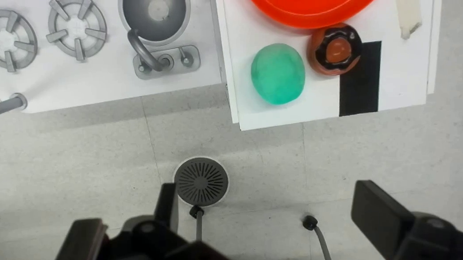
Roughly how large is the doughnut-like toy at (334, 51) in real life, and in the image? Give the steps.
Real span ≈ 5.5 cm
Edges: (328, 27), (341, 73)
Span in the image = √((341 − 328)² + (73 − 27)²) = 48 px
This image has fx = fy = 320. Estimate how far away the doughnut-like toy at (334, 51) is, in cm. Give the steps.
Depth = focal length × real span ÷ span in the image = 320 × 5.5 ÷ 48 = 36.7 cm
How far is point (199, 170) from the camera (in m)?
1.32
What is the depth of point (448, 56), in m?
1.17
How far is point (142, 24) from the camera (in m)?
0.75
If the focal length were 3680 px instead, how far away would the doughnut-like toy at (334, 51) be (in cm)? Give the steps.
Depth = focal length × real span ÷ span in the image = 3680 × 5.5 ÷ 48 = 421.7 cm
